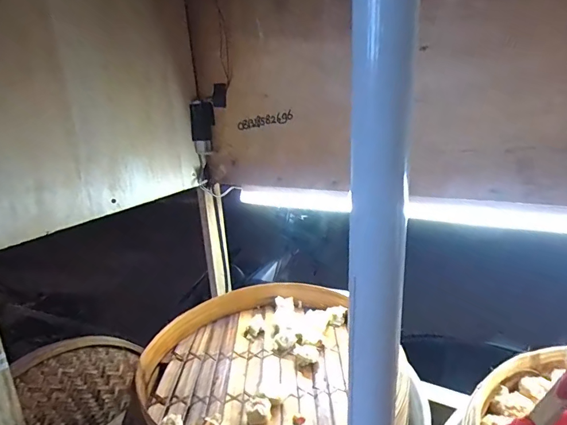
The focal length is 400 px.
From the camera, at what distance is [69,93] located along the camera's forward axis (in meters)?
0.56

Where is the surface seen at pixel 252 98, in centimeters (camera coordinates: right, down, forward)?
(-5.6, -20.5, 72.9)

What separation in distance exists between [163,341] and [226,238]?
0.29 meters

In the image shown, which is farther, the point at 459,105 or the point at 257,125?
the point at 257,125

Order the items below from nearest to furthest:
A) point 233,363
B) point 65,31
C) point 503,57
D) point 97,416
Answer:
point 503,57, point 65,31, point 233,363, point 97,416

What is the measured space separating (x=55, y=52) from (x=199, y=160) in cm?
31.5

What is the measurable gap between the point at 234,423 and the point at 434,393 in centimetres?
31.8

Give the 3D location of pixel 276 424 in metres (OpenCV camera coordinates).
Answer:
(-0.009, 0.276, 0.528)

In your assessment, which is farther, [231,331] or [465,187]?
[231,331]

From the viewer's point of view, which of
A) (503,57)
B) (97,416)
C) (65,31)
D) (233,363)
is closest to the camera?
(503,57)

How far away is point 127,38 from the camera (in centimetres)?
65.1

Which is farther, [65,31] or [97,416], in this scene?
[97,416]

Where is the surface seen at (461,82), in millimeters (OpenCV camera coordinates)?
(233, -170, 532)

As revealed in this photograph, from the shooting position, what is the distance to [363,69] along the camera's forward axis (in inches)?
7.08

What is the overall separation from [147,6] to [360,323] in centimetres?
67.8

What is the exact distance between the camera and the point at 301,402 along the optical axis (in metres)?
0.57

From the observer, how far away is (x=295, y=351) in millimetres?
656

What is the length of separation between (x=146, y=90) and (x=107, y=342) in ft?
1.56

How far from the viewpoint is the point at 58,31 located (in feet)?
1.83

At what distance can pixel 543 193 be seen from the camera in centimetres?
54.2

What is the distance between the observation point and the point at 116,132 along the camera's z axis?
0.65 meters

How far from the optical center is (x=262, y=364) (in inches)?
25.38

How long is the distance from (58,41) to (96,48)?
5.0cm
